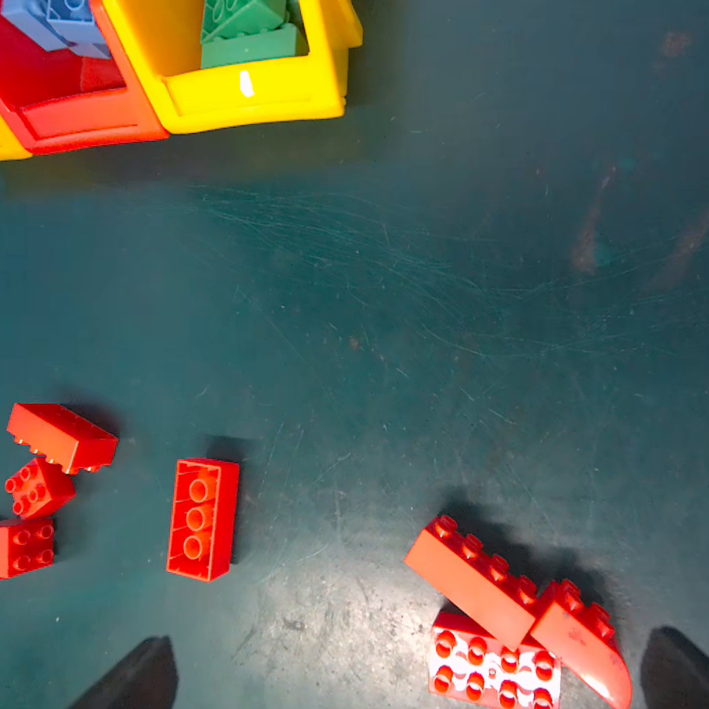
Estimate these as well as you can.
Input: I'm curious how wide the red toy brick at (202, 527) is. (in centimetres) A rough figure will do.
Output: 4
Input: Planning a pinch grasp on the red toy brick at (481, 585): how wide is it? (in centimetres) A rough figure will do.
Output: 3
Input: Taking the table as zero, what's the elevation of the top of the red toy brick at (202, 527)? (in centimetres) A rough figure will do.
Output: 2
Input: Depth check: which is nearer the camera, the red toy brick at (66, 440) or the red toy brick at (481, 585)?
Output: red toy brick at (481, 585)
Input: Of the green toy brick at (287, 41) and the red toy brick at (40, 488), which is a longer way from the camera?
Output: red toy brick
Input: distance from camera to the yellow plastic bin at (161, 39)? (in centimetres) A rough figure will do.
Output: 28
